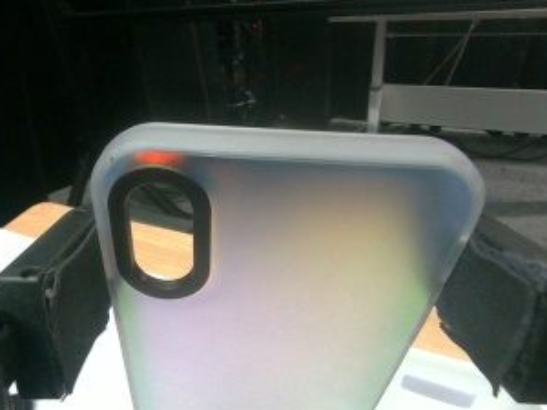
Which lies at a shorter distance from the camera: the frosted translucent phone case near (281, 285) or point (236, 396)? Of the frosted translucent phone case near (281, 285) and point (236, 396), the one in front from the camera's view is the frosted translucent phone case near (281, 285).
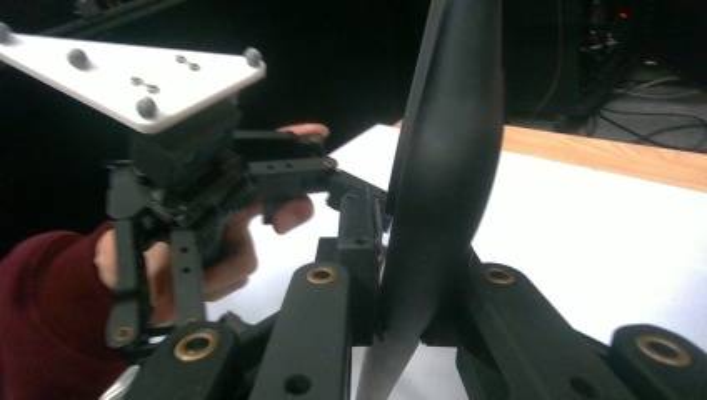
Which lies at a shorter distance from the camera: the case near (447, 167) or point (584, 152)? Of the case near (447, 167) and point (584, 152), the one in front from the camera's view is the case near (447, 167).
